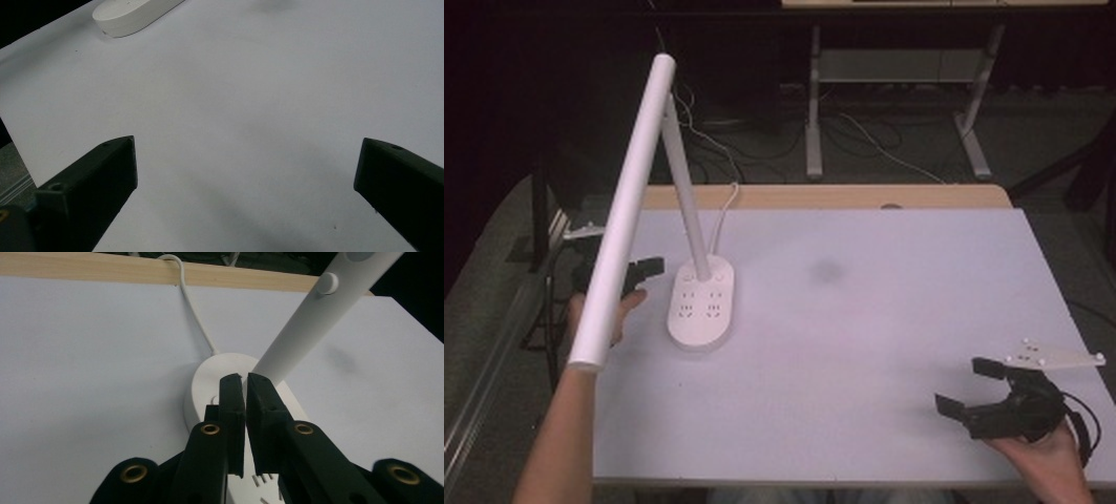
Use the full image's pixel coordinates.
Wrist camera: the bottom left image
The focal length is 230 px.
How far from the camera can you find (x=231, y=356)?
0.21 meters

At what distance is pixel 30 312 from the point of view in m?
0.20

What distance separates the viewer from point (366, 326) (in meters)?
0.43

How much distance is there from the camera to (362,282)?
99 millimetres

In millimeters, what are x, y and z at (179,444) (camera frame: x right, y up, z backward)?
(-34, -53, -182)

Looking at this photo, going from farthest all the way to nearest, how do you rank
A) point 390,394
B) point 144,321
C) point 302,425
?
1. point 390,394
2. point 144,321
3. point 302,425

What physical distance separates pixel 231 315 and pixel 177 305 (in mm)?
71

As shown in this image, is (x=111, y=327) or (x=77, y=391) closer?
(x=77, y=391)

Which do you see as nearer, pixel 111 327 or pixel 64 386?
pixel 64 386

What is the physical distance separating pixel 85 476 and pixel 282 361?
0.15m

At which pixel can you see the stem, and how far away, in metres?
(308, 326), 0.122 metres

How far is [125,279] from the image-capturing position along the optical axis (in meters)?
0.30

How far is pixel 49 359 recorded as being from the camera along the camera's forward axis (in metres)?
0.18

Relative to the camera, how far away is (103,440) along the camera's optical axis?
16.5 cm

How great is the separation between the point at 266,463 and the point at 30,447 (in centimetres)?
15.9

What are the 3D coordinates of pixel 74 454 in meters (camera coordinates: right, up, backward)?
(-0.101, -0.052, -0.154)

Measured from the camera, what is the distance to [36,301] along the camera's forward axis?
21.2 cm

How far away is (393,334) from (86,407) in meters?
0.54
